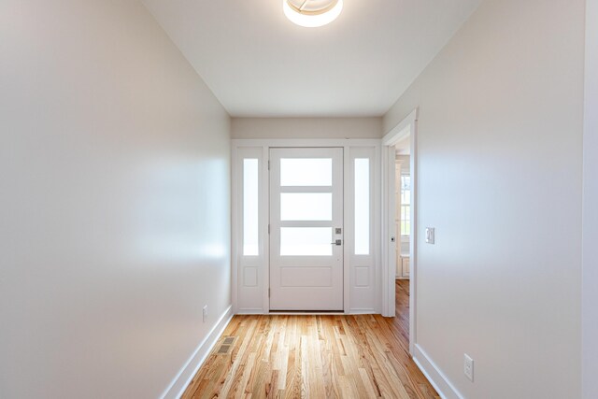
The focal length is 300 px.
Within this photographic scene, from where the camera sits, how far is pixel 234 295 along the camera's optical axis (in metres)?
3.65

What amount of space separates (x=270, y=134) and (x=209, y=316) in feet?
7.09

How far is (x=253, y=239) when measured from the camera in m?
3.70

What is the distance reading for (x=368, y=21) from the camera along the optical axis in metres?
1.76

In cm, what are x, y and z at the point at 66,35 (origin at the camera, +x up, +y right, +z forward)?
(60, -85, 108)

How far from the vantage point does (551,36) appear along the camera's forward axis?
116 centimetres

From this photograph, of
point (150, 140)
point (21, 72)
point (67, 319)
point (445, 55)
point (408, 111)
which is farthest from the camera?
point (408, 111)

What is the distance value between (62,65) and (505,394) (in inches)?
92.4

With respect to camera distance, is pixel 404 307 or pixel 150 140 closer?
pixel 150 140

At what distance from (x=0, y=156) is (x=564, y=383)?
2.03 metres

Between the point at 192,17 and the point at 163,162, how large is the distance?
868mm

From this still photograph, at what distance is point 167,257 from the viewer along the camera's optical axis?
1887mm

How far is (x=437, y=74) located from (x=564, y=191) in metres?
1.36

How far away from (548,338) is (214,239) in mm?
2536

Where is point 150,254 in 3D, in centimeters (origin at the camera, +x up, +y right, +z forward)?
(-31, -84, 168)

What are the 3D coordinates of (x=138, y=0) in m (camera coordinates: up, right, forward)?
(1.06, -0.85, 1.57)

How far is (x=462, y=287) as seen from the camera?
179 cm

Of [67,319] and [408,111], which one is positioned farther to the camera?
[408,111]

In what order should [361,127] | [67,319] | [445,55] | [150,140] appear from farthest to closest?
1. [361,127]
2. [445,55]
3. [150,140]
4. [67,319]

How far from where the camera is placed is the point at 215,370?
7.78 ft

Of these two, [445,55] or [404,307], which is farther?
[404,307]

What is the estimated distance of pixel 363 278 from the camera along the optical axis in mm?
3680

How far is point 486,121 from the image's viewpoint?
1566 millimetres
